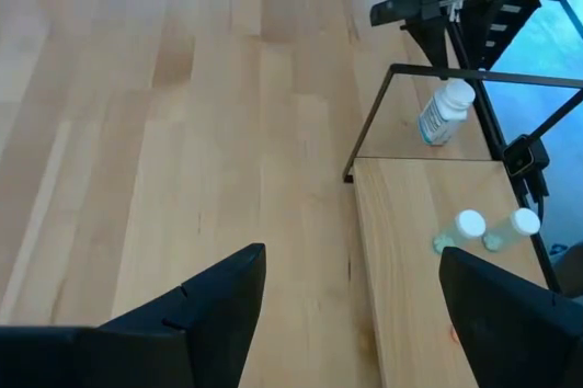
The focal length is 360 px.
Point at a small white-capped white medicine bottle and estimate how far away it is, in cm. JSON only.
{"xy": [517, 226], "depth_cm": 33.6}
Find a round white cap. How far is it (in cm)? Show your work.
Location: (470, 225)
Edges: (464, 210), (477, 236)
Apparent size = sqrt((477 - 464)^2 + (236 - 210)^2) = 29 px
Real size: about 2.6 cm
Distance = focal length * real size / apparent size = 360 * 2.6 / 29 = 32.3 cm
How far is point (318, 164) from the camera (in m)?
0.453
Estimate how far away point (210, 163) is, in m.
0.427
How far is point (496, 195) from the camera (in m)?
0.423
